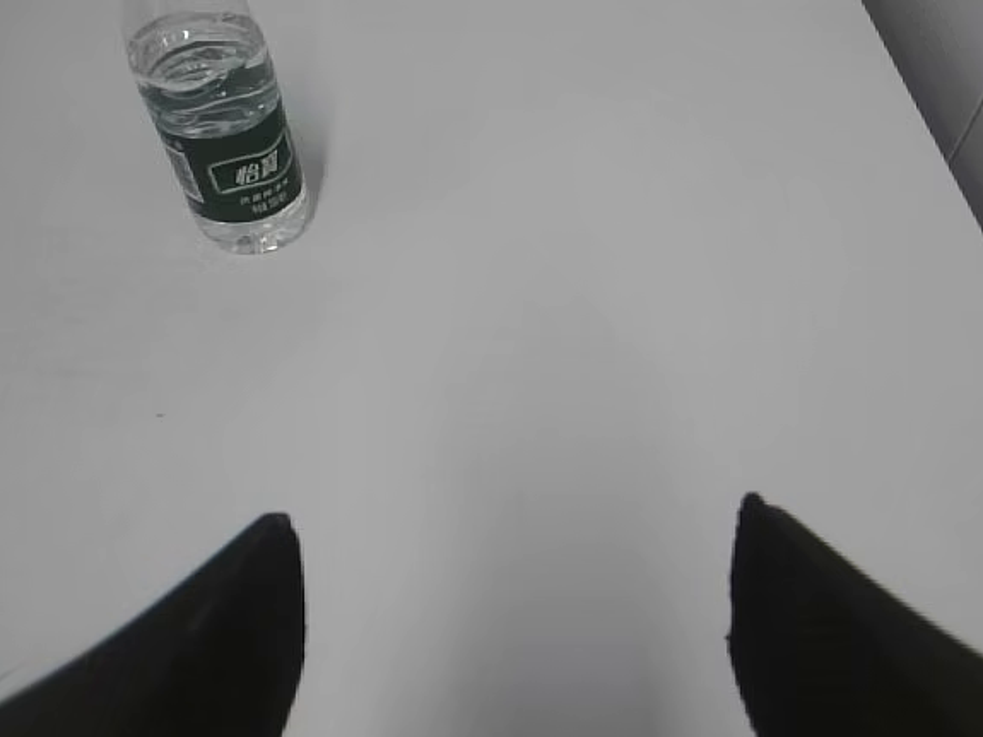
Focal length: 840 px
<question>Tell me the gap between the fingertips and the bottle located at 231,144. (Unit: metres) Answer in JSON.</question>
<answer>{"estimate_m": 0.32}</answer>
